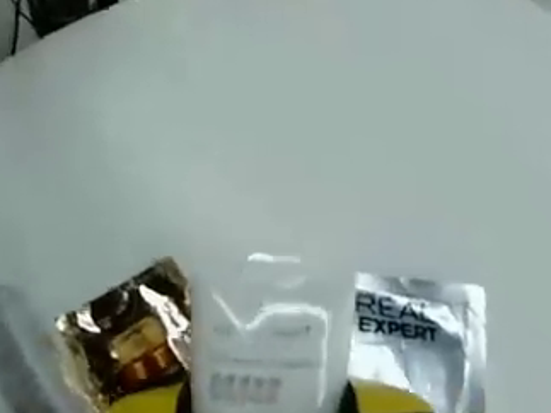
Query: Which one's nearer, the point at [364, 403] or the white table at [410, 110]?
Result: The point at [364, 403].
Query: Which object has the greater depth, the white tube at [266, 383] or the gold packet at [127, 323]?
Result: The gold packet.
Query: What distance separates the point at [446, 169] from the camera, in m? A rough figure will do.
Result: 0.21 m.
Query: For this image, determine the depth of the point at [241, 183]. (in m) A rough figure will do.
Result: 0.19 m.
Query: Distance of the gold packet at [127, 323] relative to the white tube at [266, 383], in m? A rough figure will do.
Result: 0.07 m.
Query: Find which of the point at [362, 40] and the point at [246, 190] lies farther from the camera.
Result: The point at [362, 40].
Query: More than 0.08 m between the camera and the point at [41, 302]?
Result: Yes.
